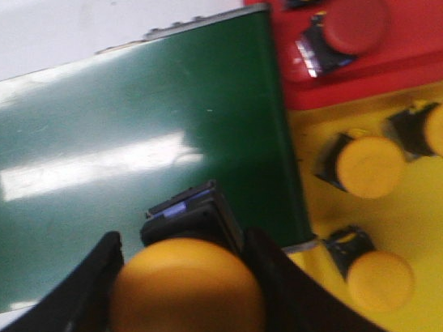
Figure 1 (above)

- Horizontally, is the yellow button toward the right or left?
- Right
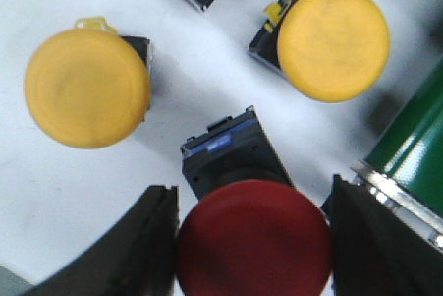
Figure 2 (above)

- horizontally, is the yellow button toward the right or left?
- Right
